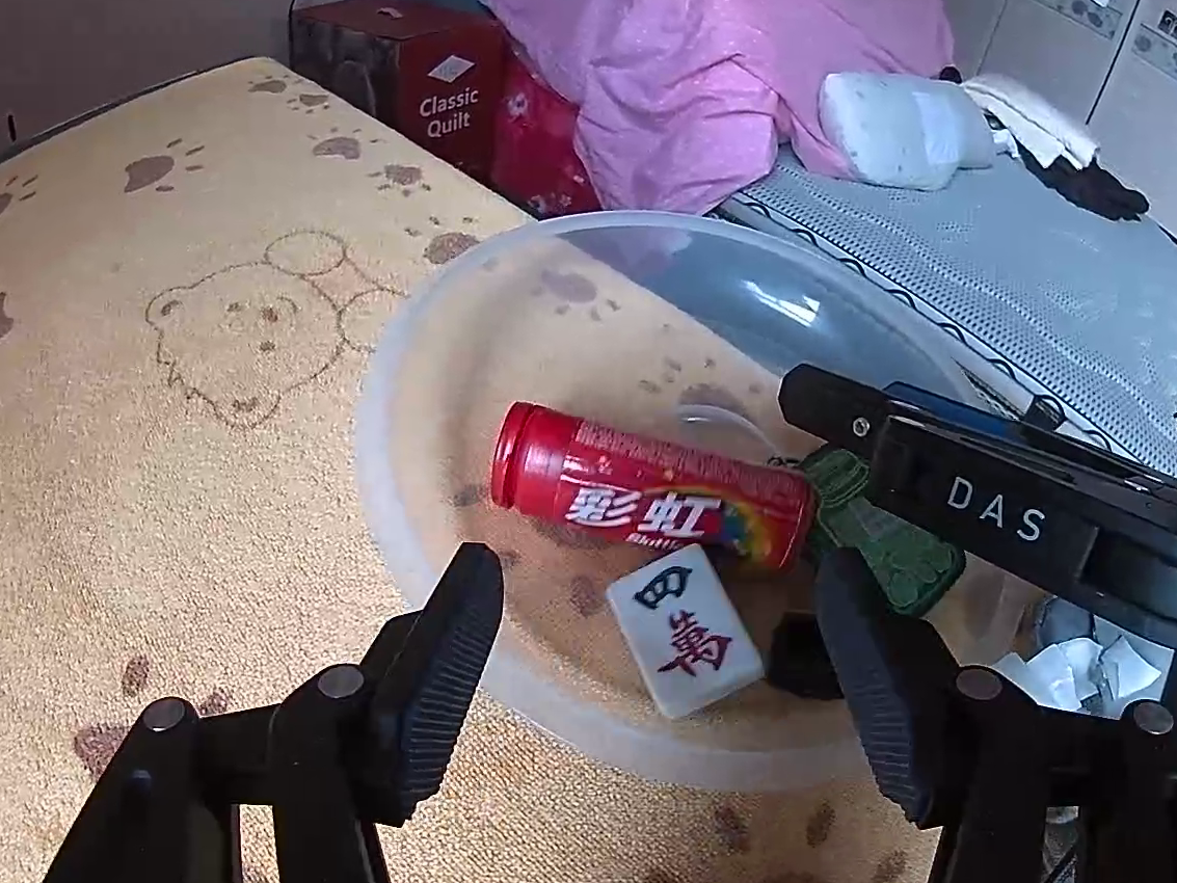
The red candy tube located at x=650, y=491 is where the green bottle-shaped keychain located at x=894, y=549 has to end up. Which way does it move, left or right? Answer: left
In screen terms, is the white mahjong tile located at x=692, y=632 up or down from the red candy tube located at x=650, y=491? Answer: down
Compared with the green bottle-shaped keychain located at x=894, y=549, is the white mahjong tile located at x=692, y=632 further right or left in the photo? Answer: left
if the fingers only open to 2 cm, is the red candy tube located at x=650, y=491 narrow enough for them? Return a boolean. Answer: false
